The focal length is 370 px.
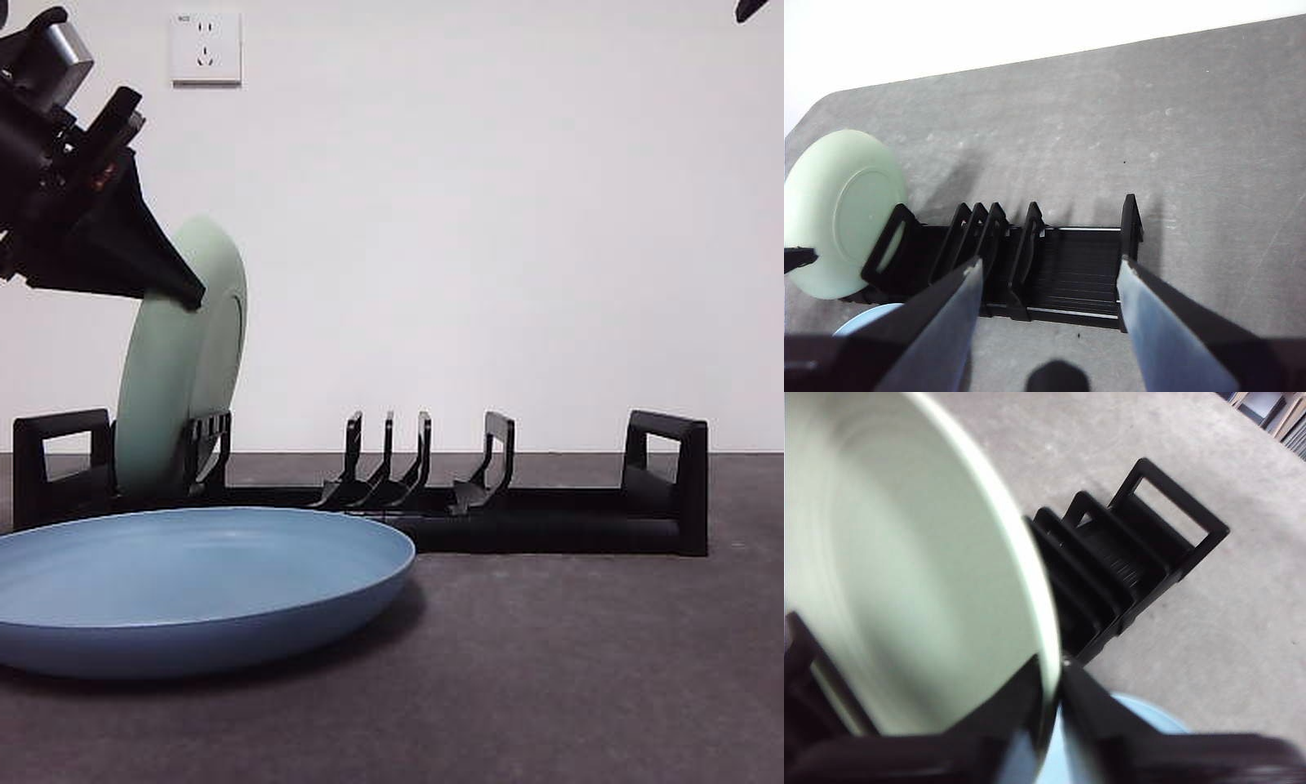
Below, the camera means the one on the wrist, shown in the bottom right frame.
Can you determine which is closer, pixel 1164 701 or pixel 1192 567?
pixel 1164 701

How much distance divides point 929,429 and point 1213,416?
778mm

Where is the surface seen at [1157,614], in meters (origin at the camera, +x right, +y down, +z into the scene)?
(0.108, 0.026, 0.379)

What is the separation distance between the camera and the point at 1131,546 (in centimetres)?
32.0

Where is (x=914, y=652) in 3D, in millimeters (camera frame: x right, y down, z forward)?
(-66, 31, 178)

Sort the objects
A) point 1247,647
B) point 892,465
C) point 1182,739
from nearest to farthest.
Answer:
1. point 1182,739
2. point 892,465
3. point 1247,647

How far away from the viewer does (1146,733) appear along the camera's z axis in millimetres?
78

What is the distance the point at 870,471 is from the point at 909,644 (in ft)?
0.264

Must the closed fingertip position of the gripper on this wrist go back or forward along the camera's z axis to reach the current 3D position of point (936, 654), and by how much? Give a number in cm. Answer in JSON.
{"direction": "forward", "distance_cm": 4.8}

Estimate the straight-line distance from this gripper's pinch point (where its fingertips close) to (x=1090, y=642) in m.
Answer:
0.142

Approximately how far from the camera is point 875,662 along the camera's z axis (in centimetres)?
19.6

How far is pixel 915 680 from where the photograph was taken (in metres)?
0.183

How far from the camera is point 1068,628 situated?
0.873 feet

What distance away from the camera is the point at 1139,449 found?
1.864ft

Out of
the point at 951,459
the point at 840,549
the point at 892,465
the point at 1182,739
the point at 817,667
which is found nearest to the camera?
the point at 1182,739

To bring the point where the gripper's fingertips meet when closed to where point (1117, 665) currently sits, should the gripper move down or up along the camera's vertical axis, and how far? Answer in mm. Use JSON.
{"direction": "down", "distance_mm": 38}

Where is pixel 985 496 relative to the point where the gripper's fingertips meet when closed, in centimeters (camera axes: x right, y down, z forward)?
(-2.4, -6.2, 0.8)

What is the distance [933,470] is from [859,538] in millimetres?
66

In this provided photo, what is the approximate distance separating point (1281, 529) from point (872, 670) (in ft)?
1.952

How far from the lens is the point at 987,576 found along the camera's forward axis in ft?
0.474

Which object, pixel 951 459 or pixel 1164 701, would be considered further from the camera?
pixel 1164 701

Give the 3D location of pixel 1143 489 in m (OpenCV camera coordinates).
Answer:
(0.126, -0.135, 0.507)

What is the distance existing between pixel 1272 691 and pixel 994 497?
0.366 meters

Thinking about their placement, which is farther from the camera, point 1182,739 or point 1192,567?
point 1192,567

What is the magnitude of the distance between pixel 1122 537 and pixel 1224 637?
16.8cm

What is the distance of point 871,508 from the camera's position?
171 millimetres

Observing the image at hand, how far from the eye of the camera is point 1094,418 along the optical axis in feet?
1.904
